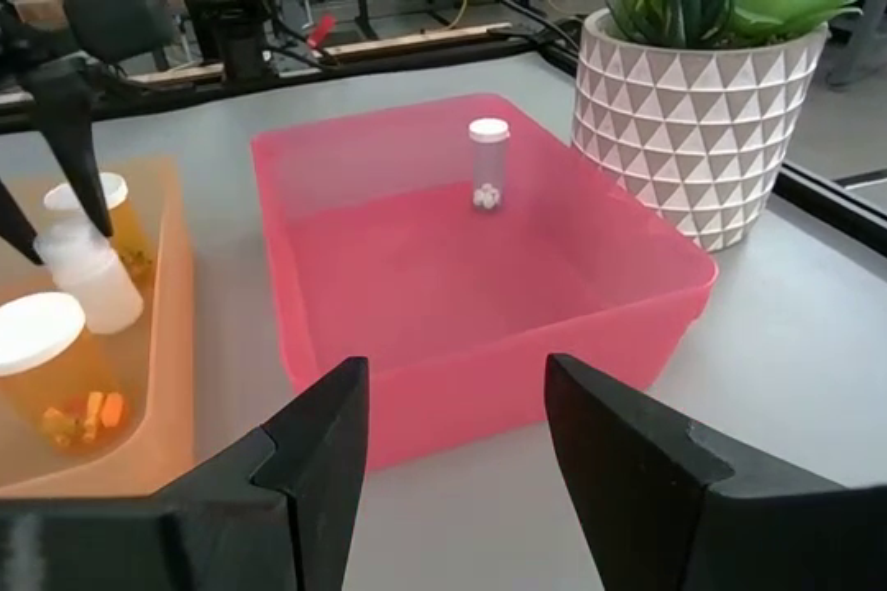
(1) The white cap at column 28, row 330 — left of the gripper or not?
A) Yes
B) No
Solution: A
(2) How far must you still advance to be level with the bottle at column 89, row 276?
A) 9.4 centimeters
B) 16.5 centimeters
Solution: B
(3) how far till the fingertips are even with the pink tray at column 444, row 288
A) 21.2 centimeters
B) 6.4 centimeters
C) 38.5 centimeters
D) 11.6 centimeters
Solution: A
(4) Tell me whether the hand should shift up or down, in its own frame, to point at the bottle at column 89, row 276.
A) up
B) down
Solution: B
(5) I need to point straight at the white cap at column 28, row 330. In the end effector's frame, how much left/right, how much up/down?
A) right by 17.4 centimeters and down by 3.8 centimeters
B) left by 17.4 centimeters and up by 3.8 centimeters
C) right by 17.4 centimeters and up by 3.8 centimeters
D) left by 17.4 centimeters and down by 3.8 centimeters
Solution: D
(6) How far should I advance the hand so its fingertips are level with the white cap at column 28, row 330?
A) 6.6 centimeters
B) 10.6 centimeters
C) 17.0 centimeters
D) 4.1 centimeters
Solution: B
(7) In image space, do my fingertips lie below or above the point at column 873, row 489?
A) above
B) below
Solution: A
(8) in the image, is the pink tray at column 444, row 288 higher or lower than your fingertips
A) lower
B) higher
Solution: B
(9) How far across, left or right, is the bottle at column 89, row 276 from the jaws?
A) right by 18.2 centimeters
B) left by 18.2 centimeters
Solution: B
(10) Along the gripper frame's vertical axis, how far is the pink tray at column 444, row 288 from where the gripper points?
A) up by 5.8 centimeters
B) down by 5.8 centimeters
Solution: B
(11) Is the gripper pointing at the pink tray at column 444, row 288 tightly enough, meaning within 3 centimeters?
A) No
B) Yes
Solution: A
